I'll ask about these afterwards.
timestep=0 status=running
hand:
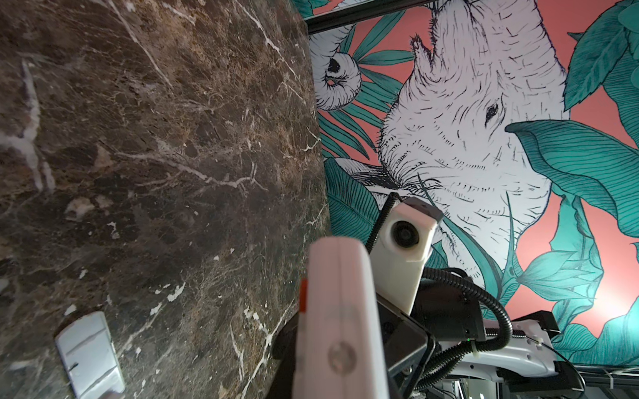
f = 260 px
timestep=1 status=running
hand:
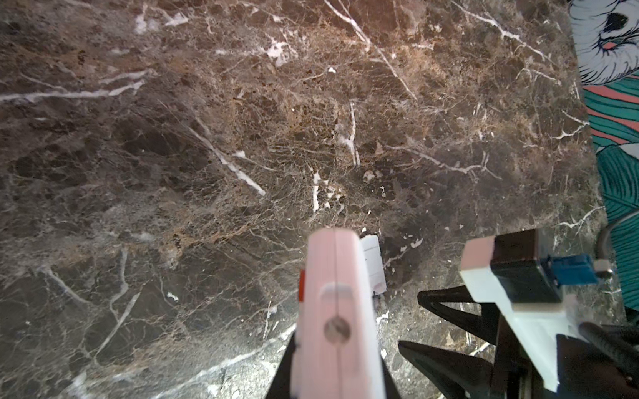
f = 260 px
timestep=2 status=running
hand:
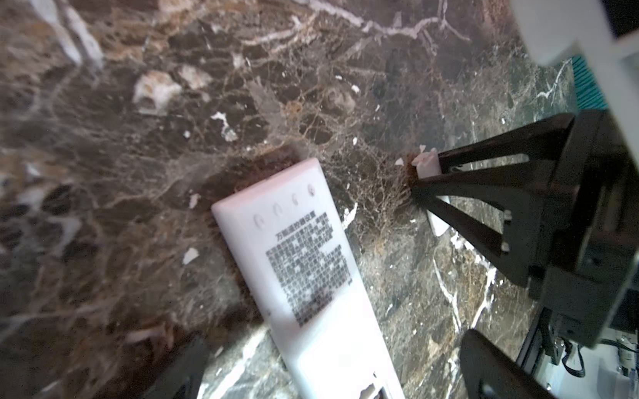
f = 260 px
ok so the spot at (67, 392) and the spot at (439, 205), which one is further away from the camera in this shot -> the spot at (439, 205)
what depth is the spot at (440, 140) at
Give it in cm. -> 20.0 cm
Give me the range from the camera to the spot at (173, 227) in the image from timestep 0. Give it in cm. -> 24.5 cm
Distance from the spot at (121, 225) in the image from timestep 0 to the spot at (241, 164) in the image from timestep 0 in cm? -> 17.2 cm
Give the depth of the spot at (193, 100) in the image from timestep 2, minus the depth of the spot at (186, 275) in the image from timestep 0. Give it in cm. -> -15.0 cm
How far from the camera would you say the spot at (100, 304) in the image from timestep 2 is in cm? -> 9.0 cm
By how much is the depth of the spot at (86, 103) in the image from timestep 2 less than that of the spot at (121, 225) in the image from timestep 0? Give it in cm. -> 11.3 cm
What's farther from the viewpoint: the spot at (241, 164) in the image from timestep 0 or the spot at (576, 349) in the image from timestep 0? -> the spot at (576, 349) in the image from timestep 0
